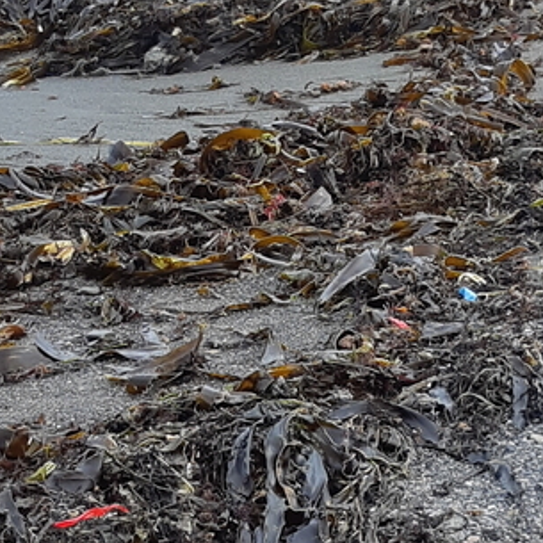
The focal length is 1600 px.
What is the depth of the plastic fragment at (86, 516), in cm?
279.7
